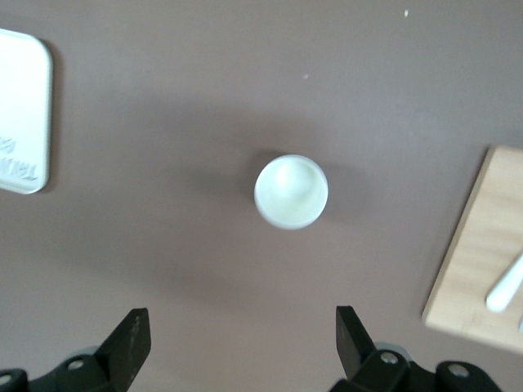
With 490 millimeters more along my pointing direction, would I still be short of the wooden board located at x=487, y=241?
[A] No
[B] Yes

[A]

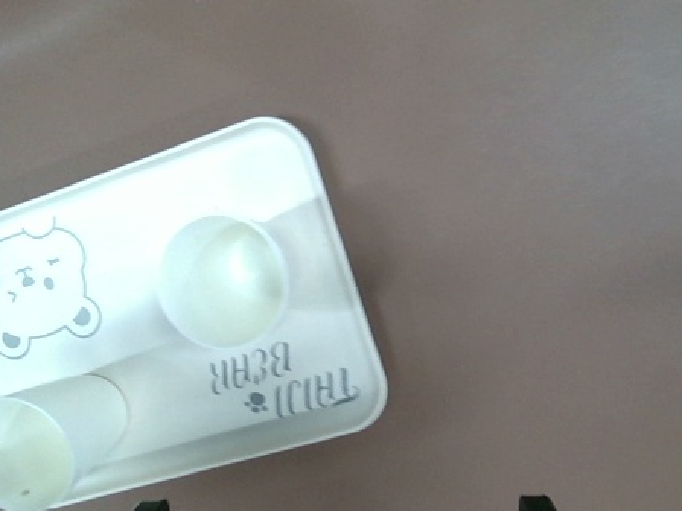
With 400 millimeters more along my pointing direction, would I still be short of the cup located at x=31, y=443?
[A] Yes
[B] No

[B]

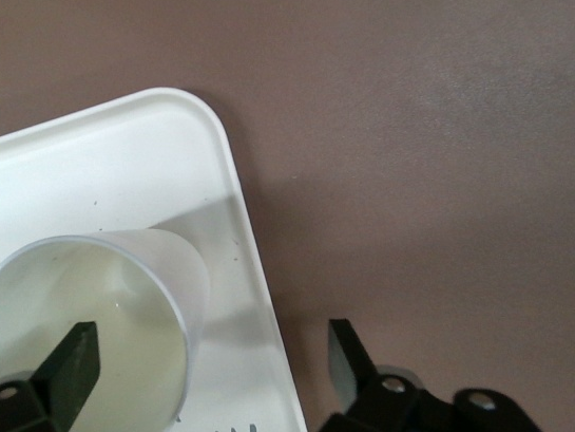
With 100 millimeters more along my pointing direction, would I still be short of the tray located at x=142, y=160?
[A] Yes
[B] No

[B]

